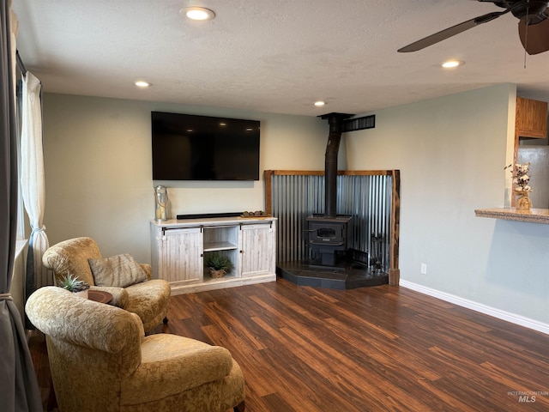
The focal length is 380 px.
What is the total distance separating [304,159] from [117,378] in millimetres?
4676

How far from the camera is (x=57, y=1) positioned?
2.04 metres

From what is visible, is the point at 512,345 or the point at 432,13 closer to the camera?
the point at 432,13

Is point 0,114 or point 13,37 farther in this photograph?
point 13,37

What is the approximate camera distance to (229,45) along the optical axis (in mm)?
2715

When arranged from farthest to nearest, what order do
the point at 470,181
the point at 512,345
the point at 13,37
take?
the point at 470,181 > the point at 512,345 > the point at 13,37

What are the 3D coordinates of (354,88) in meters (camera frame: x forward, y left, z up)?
(4.07, -0.87, 1.26)

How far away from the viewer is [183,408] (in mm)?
1857

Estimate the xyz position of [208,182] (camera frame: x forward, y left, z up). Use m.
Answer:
(5.28, 0.92, 0.33)

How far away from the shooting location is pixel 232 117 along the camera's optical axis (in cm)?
536

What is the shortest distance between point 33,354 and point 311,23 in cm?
324

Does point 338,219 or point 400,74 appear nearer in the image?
point 400,74

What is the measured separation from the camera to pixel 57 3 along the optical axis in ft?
6.78

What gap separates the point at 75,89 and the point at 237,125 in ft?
6.70

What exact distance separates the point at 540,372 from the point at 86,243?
3.89m

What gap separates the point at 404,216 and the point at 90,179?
4.02 meters

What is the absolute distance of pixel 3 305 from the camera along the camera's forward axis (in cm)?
169

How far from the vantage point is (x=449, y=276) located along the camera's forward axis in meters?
4.44

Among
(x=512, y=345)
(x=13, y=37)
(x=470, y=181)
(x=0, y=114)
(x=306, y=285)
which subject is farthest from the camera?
(x=306, y=285)

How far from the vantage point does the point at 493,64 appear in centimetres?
315

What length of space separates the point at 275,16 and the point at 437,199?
3254 millimetres

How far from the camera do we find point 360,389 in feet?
8.45

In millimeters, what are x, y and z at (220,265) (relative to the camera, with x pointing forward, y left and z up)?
(5062, 731, -800)
